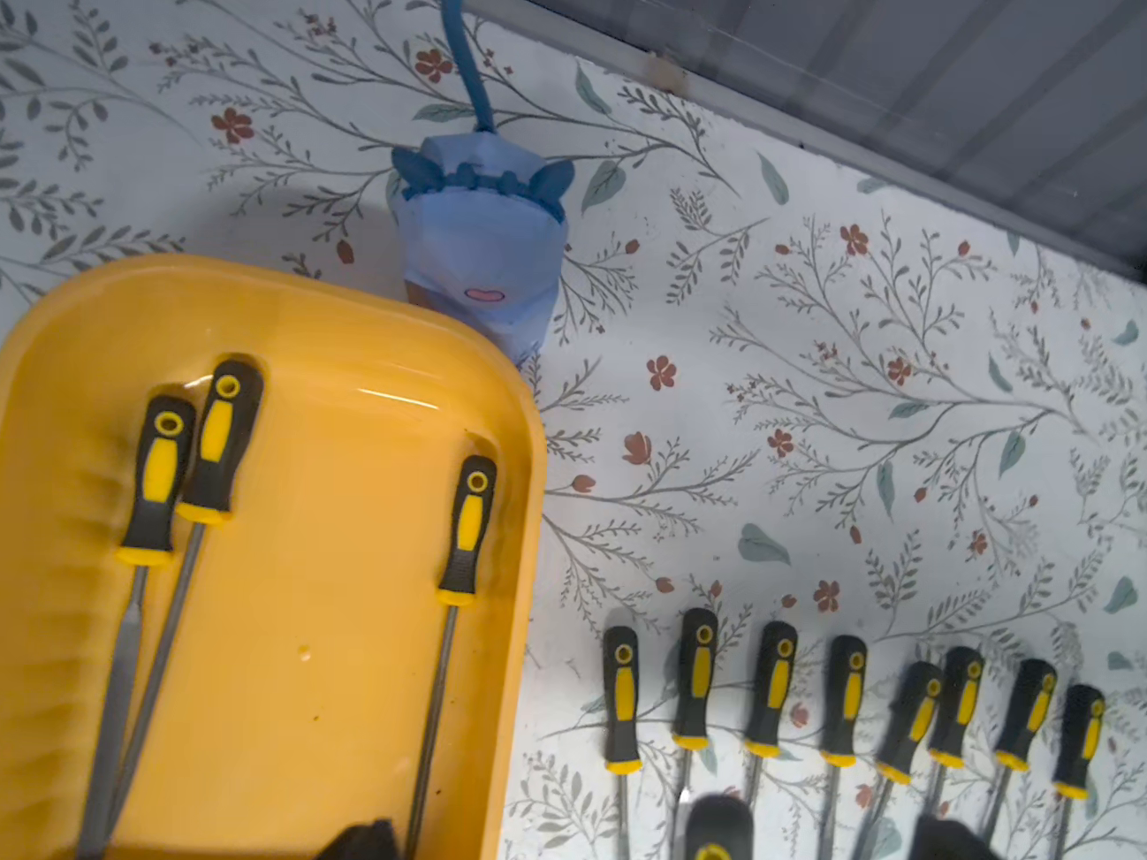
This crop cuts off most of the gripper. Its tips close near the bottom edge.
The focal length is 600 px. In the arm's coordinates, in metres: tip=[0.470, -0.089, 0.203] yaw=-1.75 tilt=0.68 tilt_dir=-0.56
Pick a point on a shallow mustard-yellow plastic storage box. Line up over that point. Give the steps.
Shallow mustard-yellow plastic storage box: at (284, 742)
Spot straight below the gripper: (527, 697)
Error right in the image ≈ -0.096 m
Error up in the image ≈ -0.013 m
Image right, in the arm's axes = (cos(yaw), sin(yaw)) = (cos(-1.75), sin(-1.75)) = (-0.178, -0.984)
Image up, in the arm's axes = (-sin(yaw), cos(yaw)) = (0.984, -0.178)
Move = error right · image right + error up · image up = -0.096 · (-0.178, -0.984) + (-0.013) · (0.984, -0.178) = (0.004, 0.097) m
Goal = tip + move = (0.470, -0.089) + (0.004, 0.097) = (0.474, 0.008) m
Length of the move = √(0.004² + 0.097²) = 0.097 m
Lined up before the move (within 0.02 m)? 0.097 ≥ 0.02, so no
